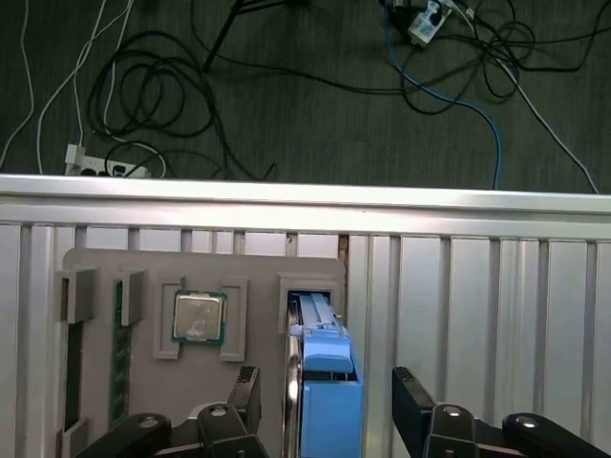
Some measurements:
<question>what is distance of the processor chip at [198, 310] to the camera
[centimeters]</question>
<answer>Looks like 26.7 centimeters.</answer>
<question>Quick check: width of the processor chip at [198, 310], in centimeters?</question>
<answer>3.6 centimeters wide.</answer>
